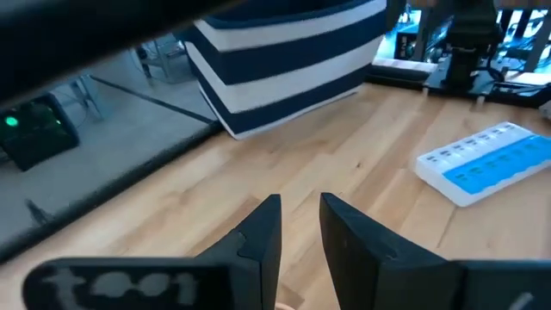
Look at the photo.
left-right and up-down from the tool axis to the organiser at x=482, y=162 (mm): 276 right, 83 down
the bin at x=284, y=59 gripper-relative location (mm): 1 left, 51 up, 347 forward
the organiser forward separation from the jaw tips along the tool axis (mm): 266
